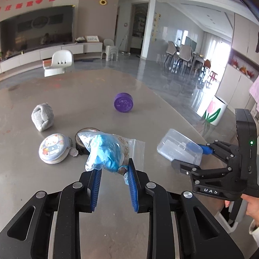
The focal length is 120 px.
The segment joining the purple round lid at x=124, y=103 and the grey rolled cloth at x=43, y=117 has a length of 181 millimetres.
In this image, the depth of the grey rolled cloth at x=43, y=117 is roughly 206 millimetres.
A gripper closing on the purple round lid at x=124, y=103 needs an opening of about 46 millimetres.
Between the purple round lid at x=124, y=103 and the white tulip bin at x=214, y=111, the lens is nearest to the purple round lid.
